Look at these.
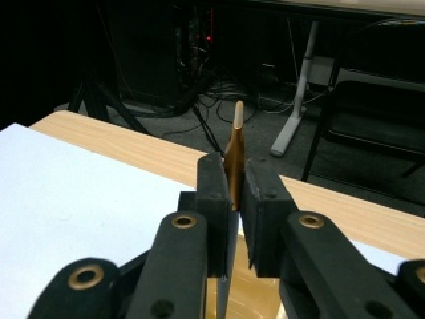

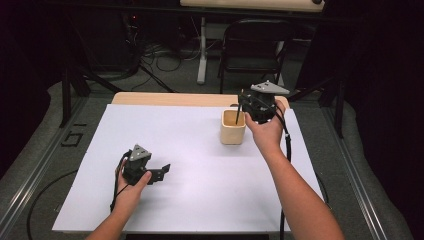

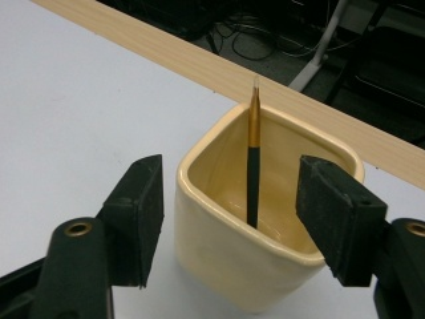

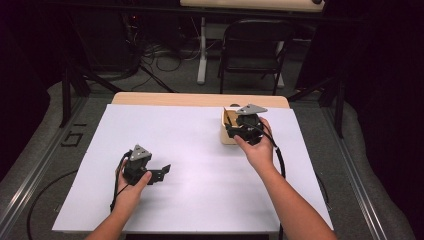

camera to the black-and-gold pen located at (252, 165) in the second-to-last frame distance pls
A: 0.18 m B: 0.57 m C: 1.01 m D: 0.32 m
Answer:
A
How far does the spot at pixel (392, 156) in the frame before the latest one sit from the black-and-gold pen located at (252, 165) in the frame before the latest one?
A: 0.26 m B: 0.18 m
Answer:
A
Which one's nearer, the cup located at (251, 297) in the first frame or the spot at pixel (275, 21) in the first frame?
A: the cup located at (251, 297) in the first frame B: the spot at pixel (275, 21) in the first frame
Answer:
A
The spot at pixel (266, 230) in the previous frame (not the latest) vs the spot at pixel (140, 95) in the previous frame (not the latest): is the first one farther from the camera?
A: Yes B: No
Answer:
B
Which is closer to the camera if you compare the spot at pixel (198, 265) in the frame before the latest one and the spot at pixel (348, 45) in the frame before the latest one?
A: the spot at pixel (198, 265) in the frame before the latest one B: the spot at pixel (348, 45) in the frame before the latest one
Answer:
A
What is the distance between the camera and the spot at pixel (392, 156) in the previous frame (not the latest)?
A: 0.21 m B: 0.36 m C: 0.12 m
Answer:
B
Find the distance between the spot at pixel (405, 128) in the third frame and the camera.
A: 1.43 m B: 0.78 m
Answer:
A
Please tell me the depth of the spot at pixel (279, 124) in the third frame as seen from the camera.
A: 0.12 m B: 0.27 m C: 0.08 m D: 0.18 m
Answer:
D
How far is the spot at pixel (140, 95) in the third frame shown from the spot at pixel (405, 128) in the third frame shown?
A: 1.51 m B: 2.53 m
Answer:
A
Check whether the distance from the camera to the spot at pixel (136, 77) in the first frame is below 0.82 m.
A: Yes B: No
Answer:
B
